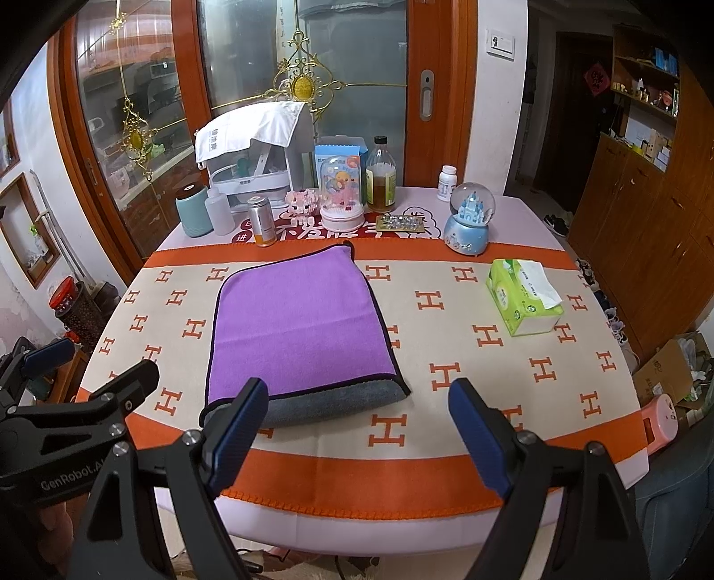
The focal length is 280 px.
Query: How much distance separates the camera from the point at (308, 365)? (in centimeters) A rough figure will do.
Result: 39cm
Query: Need depth of the point at (220, 153) from the camera. (in centimeters) A rough figure will do.
Result: 55cm
Query: How far off is the point at (130, 350) from whoever took this picture? (in centimeters) A rough figure will do.
Result: 41cm
Query: Need to know if the point at (539, 373) is further from the camera than the point at (168, 467). Answer yes or no.
Result: yes
